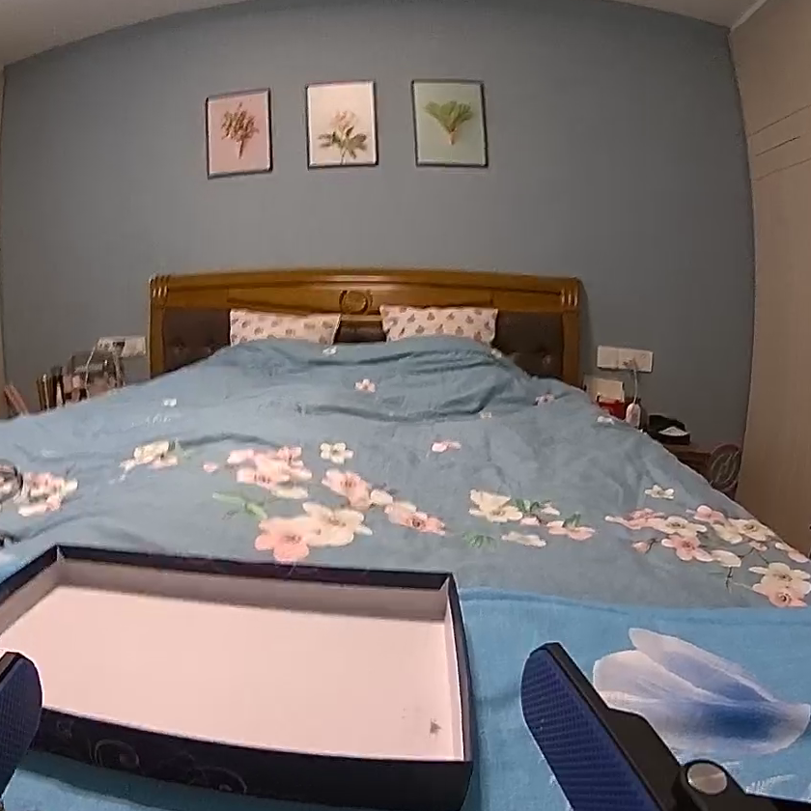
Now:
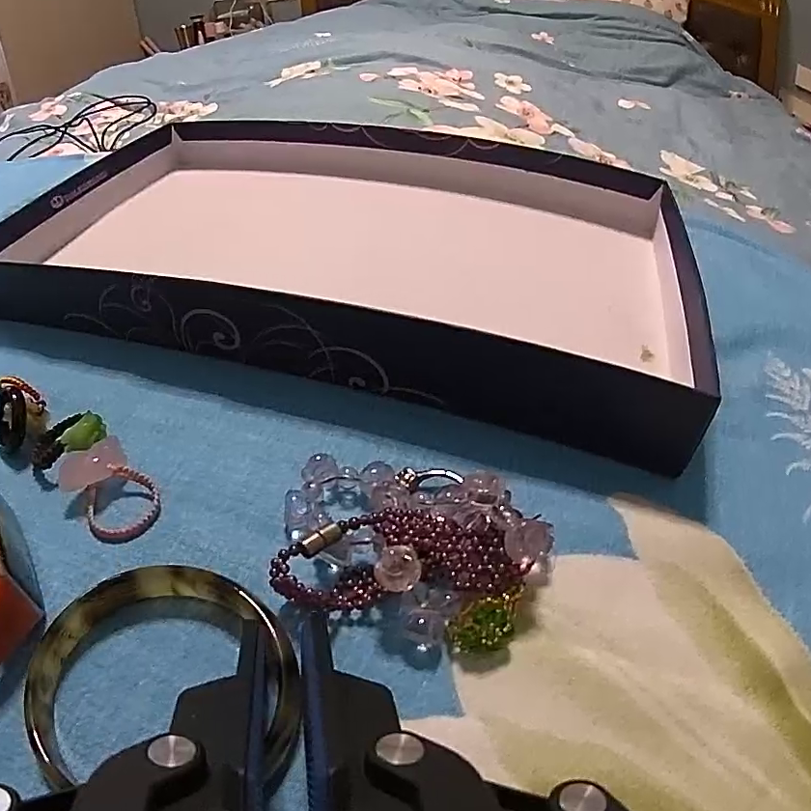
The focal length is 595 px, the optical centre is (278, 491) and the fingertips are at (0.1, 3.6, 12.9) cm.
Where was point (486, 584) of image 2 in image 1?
out of view
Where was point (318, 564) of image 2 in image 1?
out of view
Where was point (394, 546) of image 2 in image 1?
out of view
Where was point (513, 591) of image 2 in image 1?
out of view
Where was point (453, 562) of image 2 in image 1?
out of view
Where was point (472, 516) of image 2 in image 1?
out of view
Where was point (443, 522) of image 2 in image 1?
out of view
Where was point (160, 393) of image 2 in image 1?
[83, 797]
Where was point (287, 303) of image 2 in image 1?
[173, 740]
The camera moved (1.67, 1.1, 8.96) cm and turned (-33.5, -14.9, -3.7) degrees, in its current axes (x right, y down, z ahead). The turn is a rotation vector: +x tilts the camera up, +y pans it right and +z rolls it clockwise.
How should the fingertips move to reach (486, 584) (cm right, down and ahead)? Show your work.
Match in image 1: out of view, so can't triangulate
Depth ~ 12.3 cm
Right of the camera ~ 4.5 cm
Down from the camera ~ 2.0 cm
From the fingertips = (right, down, depth) - fingertips = (4.5, 2.0, 12.3) - (0.1, 3.6, 12.9) = (4.4, -1.6, -0.6) cm
If I closed now, would that point be between the fingertips? maybe
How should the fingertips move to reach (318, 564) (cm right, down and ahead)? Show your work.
Match in image 1: out of view, so can't triangulate
Depth ~ 14.3 cm
Right of the camera = (x - centre x) * depth / focal length = (318 - 278) * 14.3 / 595 = 1.0 cm
Down from the camera = (y - centre y) * depth / focal length = (564 - 491) * 14.3 / 595 = 1.8 cm
From the fingertips = (right, down, depth) - fingertips = (1.0, 1.8, 14.3) - (0.1, 3.6, 12.9) = (0.9, -1.8, 1.4) cm
If I closed now, would that point be between the fingertips? no
